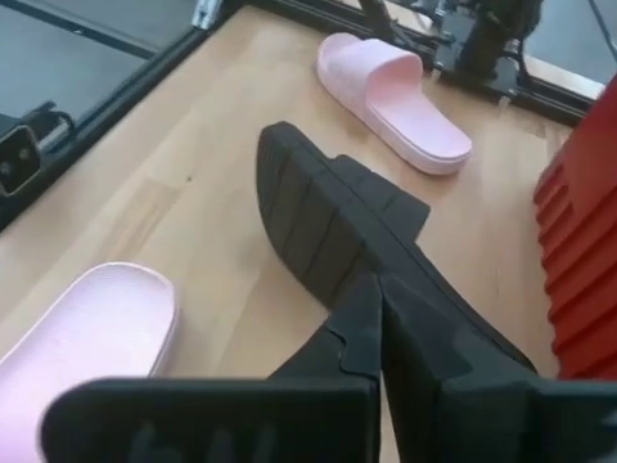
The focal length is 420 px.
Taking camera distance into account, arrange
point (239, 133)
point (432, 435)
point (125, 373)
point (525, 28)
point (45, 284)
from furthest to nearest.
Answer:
point (525, 28), point (239, 133), point (45, 284), point (125, 373), point (432, 435)

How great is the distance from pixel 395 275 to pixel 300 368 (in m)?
0.200

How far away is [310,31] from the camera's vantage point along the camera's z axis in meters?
0.605

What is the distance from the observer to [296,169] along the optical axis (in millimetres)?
285

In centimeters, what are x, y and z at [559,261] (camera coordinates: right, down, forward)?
(24.2, 2.9, 38.5)

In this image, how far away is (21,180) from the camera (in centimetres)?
33.3

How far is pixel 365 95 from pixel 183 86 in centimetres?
20.5

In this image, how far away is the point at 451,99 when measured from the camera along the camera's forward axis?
0.569 meters

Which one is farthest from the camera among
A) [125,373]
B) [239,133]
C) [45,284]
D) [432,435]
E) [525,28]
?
[525,28]

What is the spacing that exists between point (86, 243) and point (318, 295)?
18.4 centimetres

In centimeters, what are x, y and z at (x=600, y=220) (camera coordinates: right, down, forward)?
(24.6, -0.9, 33.4)

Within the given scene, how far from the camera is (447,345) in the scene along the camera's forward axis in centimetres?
6.7

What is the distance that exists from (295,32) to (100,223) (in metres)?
0.397

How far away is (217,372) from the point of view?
293mm

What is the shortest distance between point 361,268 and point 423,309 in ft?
0.630

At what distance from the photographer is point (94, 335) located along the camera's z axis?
0.266 meters

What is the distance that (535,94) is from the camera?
0.593m

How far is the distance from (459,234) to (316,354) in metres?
0.381

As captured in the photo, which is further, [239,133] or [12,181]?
[239,133]

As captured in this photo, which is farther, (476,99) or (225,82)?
(476,99)

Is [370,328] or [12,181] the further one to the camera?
[12,181]

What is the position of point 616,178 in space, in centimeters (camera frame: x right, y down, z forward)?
(25.3, -4.4, 32.5)

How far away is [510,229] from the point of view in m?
0.435
